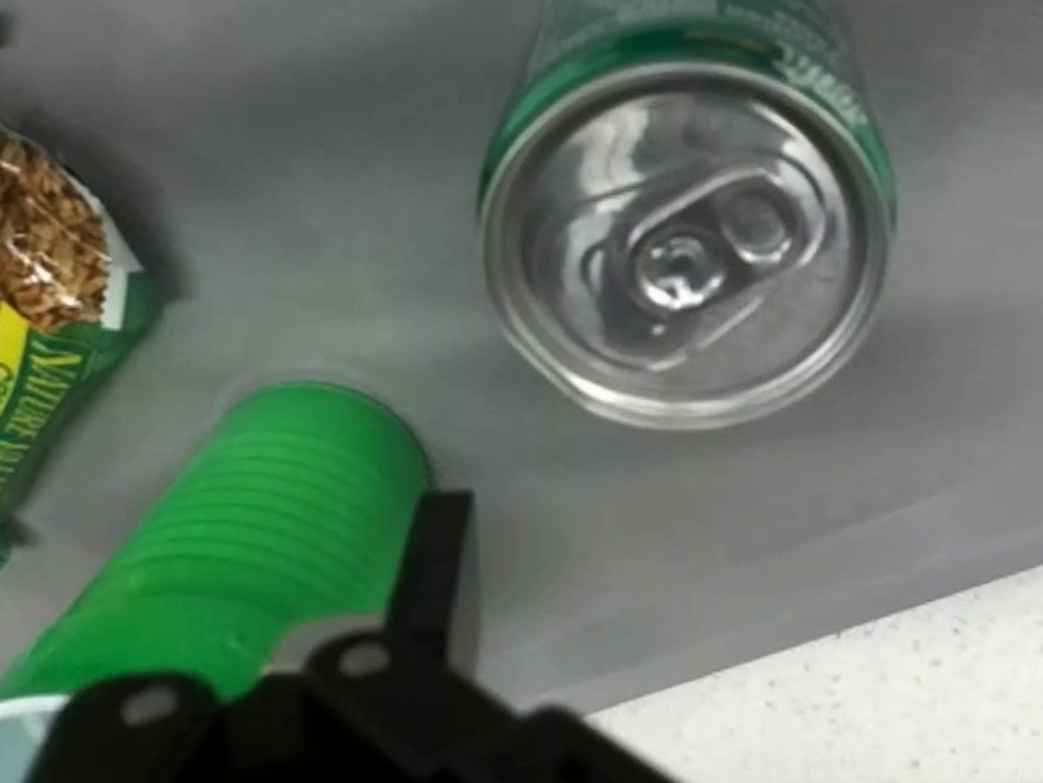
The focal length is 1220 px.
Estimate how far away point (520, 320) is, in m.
0.166
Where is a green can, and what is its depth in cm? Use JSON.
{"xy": [687, 212], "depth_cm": 15.4}
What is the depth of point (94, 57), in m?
0.264
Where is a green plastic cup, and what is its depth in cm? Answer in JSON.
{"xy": [257, 553], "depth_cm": 24.3}
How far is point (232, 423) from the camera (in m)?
0.298
